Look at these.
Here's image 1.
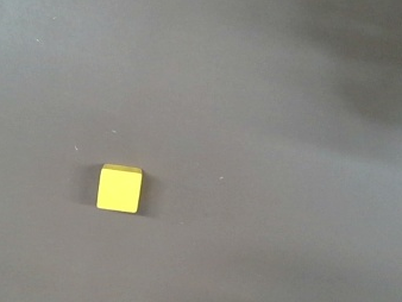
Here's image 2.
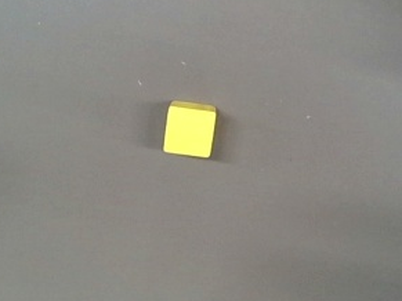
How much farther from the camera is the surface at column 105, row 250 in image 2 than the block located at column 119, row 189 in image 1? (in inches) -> 3.9 inches
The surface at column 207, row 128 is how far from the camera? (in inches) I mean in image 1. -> 23.6 inches
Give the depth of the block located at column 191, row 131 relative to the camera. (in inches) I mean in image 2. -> 22.0 inches
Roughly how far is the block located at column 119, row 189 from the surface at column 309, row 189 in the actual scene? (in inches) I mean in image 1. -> 9.8 inches
